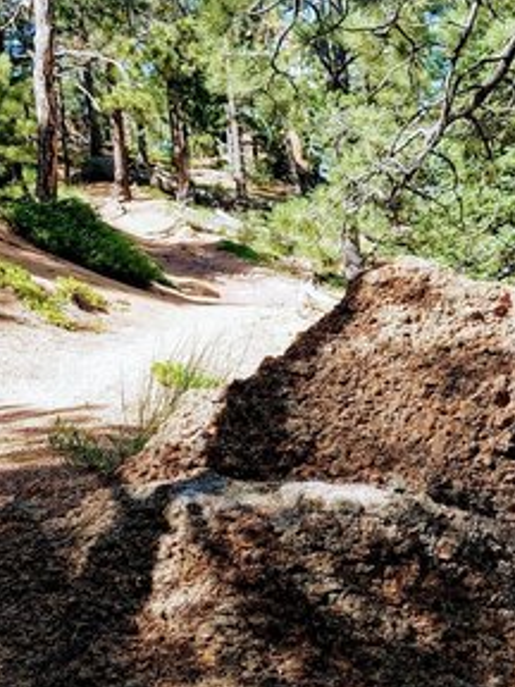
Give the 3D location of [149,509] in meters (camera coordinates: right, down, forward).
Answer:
(-0.27, 0.42, 2.19)

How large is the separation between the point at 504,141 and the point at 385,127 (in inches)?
37.6

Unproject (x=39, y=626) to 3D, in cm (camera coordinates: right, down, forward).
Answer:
(-49, 63, 194)

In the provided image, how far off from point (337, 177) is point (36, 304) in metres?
5.16

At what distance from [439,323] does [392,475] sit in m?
0.64

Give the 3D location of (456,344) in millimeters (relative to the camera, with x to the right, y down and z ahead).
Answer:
(693, 7, 3011)

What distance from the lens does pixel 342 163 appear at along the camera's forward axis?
6.71 m

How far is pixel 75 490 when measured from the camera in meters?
2.67

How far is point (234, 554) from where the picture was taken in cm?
201

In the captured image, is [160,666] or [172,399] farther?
[172,399]

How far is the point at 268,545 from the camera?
2031 millimetres

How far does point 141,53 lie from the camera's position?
1503 cm

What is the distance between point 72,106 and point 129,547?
1787 inches

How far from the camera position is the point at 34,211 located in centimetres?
1551

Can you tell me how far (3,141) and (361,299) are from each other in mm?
15013

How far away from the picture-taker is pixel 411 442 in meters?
2.83

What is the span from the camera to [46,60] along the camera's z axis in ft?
53.0

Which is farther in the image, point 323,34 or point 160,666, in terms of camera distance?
point 323,34

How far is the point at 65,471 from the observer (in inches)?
119

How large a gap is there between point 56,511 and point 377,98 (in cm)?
522

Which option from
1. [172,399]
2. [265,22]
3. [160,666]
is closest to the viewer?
[160,666]

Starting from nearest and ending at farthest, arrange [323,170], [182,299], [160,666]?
[160,666], [323,170], [182,299]

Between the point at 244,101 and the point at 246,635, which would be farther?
the point at 244,101
